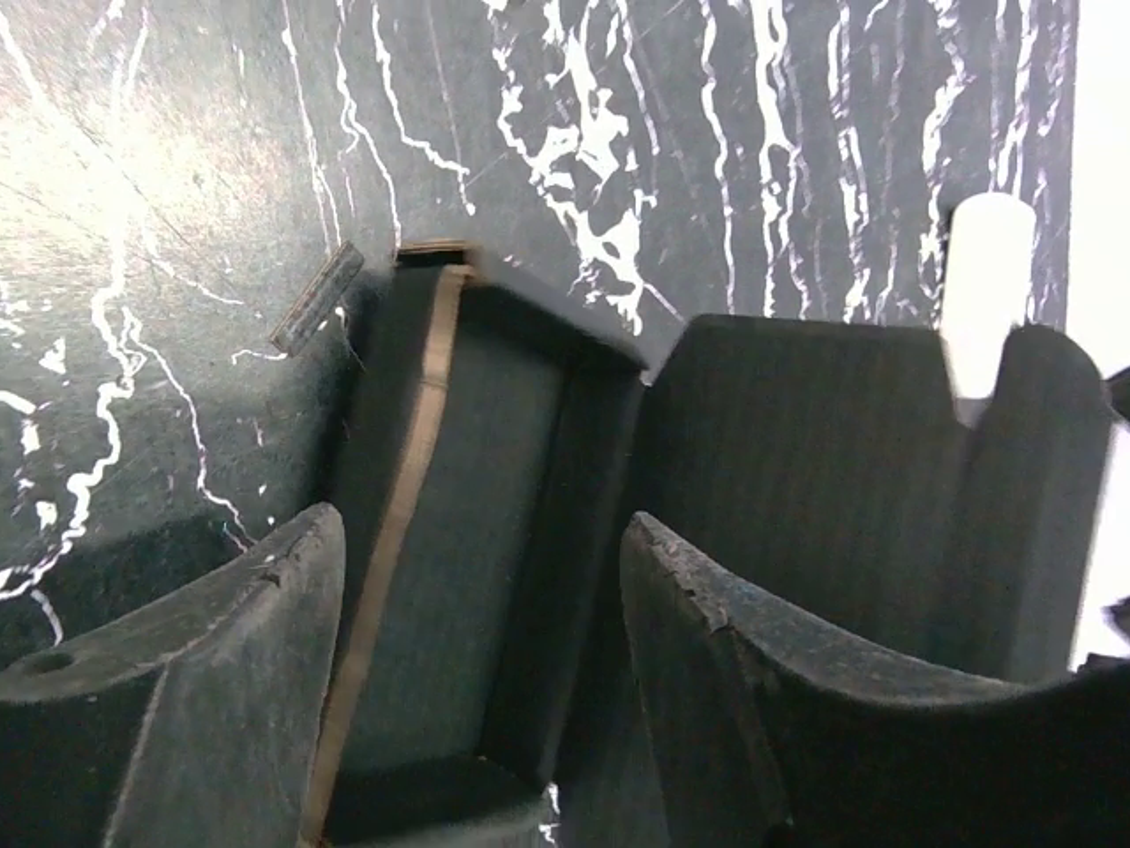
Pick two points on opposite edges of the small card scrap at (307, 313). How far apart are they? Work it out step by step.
Physical span ≈ 3.0 cm
Edges: (279, 350), (358, 250)
Span in the image = √((358 − 279)² + (350 − 250)²) = 127 px
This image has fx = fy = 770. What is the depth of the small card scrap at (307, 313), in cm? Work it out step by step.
Depth = focal length × physical span / span in the image = 770 × 3.0 / 127 = 18.2 cm
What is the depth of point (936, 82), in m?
0.38
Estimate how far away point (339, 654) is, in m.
0.15
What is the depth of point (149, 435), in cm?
15.5
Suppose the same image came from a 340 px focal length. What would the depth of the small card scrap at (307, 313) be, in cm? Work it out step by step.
Depth = focal length × physical span / span in the image = 340 × 3.0 / 127 = 8.0 cm
